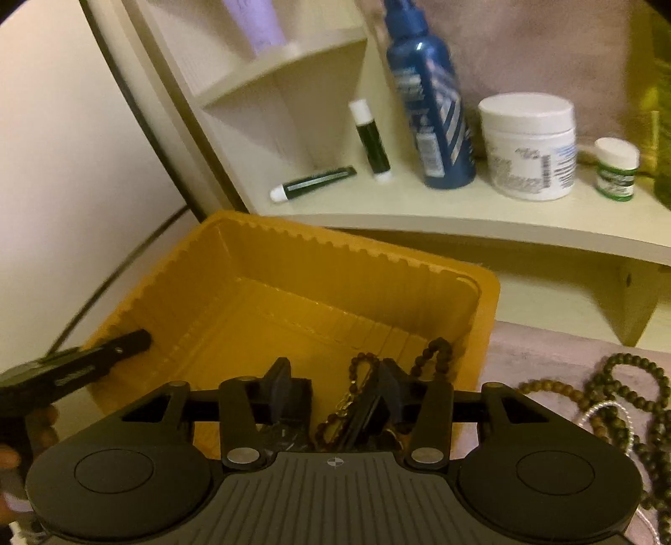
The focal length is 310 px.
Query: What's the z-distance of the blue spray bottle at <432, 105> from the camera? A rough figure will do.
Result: 16 centimetres
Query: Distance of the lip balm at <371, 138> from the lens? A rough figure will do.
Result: 22 centimetres
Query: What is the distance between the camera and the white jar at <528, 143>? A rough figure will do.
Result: 13 centimetres
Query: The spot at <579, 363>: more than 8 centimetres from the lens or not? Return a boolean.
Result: True
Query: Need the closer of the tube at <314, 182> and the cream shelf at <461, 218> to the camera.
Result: The cream shelf
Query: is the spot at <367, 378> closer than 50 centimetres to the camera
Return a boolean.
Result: True
